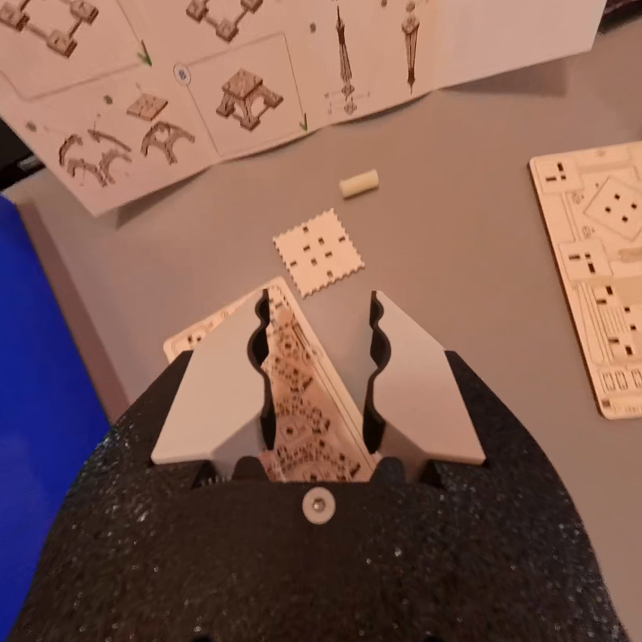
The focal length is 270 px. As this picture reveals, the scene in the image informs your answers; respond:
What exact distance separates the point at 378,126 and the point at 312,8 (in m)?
0.073

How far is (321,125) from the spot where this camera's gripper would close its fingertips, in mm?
136

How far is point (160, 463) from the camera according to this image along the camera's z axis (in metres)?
0.061

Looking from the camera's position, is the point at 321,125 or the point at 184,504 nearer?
the point at 184,504

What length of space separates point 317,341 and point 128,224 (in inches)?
6.49

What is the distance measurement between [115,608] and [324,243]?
0.175m

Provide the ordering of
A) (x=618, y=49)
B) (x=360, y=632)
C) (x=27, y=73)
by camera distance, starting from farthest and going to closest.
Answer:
(x=618, y=49) → (x=27, y=73) → (x=360, y=632)

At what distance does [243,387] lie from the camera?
7.9cm

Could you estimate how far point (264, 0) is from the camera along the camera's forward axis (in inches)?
5.87

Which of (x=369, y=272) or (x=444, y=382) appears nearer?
(x=444, y=382)

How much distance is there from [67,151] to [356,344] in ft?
0.672

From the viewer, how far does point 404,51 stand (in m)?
0.176

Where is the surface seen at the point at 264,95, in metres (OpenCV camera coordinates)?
(-0.037, -0.147, 0.175)

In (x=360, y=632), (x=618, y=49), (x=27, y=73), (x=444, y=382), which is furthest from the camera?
(x=618, y=49)

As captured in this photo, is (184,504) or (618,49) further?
(618,49)

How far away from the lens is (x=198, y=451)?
6.3cm

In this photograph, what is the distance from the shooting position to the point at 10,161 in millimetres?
214

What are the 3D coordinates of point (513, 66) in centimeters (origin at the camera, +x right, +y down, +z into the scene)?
(12.6, -16.7, 17.7)

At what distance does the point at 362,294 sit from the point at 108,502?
5.92 inches

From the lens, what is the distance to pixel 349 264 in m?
0.179

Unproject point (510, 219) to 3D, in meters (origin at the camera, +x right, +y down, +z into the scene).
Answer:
(0.124, -0.067, 0.177)

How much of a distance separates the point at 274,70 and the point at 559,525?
241 millimetres

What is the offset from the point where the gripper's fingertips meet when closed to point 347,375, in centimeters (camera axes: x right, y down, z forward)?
(1.7, 4.8, 1.5)

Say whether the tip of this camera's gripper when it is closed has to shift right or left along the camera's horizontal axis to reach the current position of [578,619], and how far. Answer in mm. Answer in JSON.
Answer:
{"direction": "right", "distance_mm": 38}

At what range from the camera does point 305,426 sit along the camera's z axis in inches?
6.42

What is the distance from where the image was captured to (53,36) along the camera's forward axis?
0.132 m

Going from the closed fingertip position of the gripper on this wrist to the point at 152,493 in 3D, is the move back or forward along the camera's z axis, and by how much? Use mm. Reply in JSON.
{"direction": "back", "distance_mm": 97}
